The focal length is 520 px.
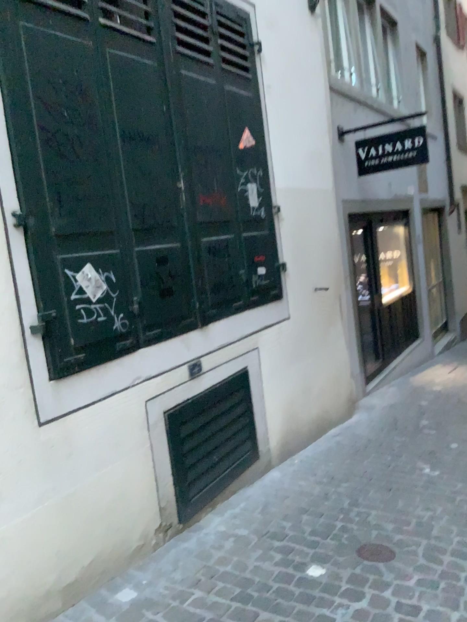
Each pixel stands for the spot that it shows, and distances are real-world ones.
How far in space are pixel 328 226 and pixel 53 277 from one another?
3050mm

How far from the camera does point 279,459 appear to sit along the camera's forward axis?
3787mm

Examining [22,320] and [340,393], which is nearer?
[22,320]

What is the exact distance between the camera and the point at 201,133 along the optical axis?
10.2 feet

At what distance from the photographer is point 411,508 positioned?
3.01 metres

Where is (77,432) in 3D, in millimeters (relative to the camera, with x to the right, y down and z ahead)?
(-668, 556, 2250)

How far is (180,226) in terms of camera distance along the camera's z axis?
9.52 feet

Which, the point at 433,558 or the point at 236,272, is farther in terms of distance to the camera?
the point at 236,272

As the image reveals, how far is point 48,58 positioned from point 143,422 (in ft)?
5.62

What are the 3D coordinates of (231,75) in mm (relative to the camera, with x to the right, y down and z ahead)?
(-9, -1510, 3430)

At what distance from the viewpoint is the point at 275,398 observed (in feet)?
12.4

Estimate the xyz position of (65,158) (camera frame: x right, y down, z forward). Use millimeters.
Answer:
(-715, -628, 2230)

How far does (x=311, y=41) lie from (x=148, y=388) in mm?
3490

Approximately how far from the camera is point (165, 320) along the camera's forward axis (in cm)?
278

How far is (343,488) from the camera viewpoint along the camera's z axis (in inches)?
130

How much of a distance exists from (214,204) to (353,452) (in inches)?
86.5

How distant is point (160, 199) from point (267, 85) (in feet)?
5.34

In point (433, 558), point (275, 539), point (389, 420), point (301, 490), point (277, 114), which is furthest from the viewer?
point (389, 420)

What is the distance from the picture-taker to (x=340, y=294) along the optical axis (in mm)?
4934

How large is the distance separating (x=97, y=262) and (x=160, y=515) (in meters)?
1.33

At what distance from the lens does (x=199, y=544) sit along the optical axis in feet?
8.75

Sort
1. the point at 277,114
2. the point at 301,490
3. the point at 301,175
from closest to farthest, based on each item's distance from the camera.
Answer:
the point at 301,490 < the point at 277,114 < the point at 301,175

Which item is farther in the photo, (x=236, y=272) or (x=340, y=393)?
(x=340, y=393)
